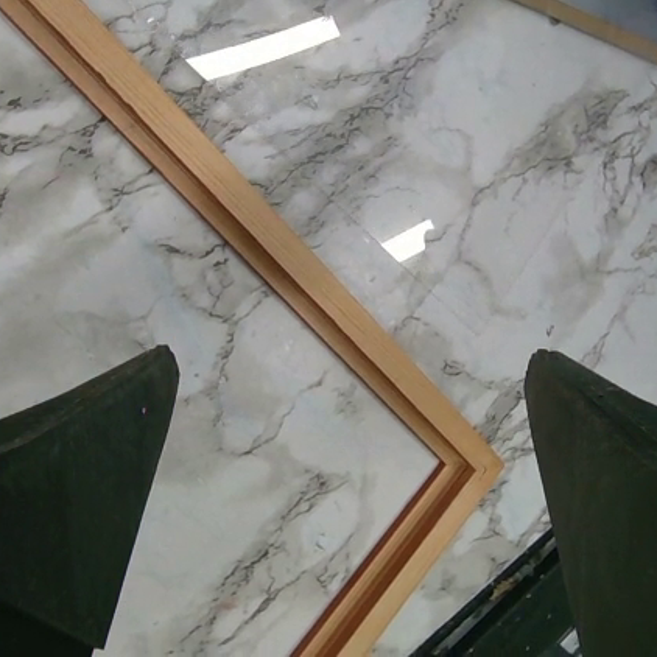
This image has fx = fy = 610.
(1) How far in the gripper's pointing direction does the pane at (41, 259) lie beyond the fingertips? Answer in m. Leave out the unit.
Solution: 0.078
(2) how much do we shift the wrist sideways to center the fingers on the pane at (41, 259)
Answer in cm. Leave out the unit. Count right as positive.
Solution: -12.4
